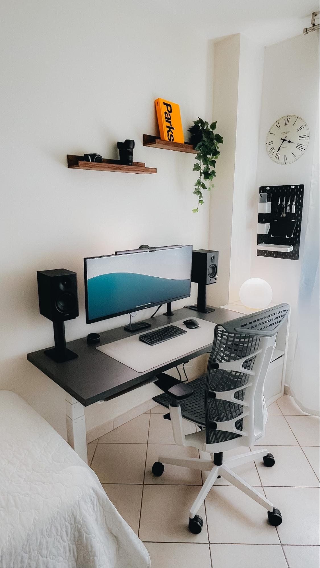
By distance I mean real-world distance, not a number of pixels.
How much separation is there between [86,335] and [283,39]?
2383 mm

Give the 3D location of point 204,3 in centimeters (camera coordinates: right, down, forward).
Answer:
(25, -160, 196)

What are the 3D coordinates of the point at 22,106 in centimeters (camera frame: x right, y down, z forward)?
(-63, -82, 159)

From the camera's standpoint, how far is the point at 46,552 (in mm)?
1033

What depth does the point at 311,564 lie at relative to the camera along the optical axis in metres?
1.36

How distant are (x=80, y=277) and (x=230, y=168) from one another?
1.36 m

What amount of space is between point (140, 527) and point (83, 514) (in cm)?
61

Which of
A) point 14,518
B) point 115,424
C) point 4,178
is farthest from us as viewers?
point 115,424

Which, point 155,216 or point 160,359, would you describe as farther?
point 155,216

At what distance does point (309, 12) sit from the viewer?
200 centimetres

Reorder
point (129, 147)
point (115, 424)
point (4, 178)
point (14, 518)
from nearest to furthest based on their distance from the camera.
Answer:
point (14, 518), point (4, 178), point (129, 147), point (115, 424)

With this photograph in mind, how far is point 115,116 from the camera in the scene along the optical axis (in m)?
1.95

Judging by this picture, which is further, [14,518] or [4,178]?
[4,178]

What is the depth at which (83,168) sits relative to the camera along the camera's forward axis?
1742 mm

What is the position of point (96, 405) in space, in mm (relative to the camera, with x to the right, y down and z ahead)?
(-390, 747, 2115)

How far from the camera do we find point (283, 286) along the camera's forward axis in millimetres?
2619

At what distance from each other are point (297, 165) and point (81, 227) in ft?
5.19

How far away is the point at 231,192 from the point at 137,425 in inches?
69.3

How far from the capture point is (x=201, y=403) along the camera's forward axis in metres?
1.72

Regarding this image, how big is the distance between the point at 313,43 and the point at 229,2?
559 mm

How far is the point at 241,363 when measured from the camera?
4.58 ft

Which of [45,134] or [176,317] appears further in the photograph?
[176,317]

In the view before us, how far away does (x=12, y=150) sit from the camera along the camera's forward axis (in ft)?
5.18
